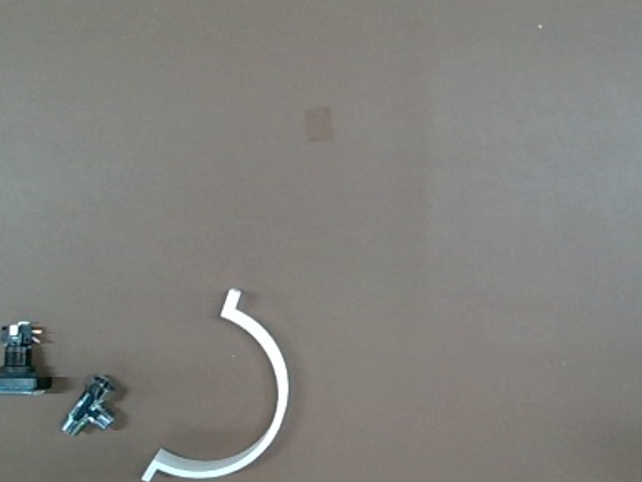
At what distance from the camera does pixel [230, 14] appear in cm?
59.4

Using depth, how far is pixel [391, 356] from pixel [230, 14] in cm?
33.7

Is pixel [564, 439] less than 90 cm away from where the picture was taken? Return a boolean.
True

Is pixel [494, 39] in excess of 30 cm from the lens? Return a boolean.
True

